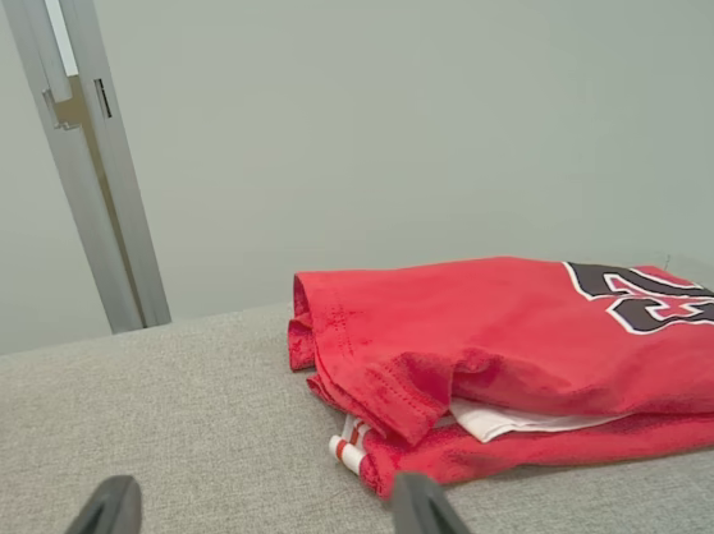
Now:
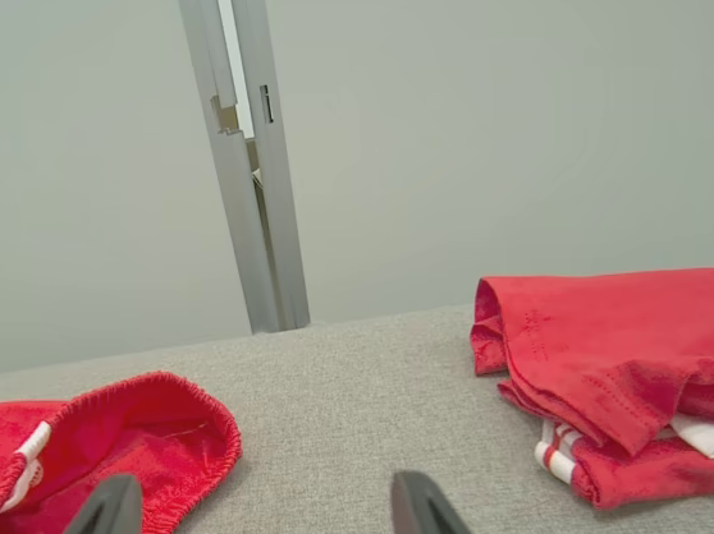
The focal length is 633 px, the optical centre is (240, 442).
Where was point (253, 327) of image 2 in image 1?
[112, 327]
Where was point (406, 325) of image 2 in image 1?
[237, 322]
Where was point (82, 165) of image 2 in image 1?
out of view
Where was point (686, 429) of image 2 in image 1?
[464, 416]
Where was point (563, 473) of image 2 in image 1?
[353, 465]
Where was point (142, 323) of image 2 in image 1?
out of view
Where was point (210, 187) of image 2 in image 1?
[53, 185]
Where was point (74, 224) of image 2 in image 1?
out of view
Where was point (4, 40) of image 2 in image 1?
out of view
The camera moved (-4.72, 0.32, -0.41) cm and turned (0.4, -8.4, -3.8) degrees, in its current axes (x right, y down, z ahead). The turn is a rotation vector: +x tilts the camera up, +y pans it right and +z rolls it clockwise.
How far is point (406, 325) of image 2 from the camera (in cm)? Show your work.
Match in image 1: (237, 322)
Lens distortion: small
Without the rotation = (237, 322) rotated by (-0.4, 8.4, 3.8) degrees = (338, 328)
Shift in x = 338 - 406 = -68 px
Pixels from centre = 338 - 240 = 98 px
Depth = (focal length * move right - pixels from centre * move ahead) / shift = (633 * (-4.72) - 98 * (-0.41)) / (-68) = (-2987.76 - (-40.18)) / (-68) = -2947.58 / (-68) = 43.3 cm
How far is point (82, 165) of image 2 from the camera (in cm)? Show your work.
Match in image 1: out of view, so can't triangulate
Estimated depth ~ 69.0 cm
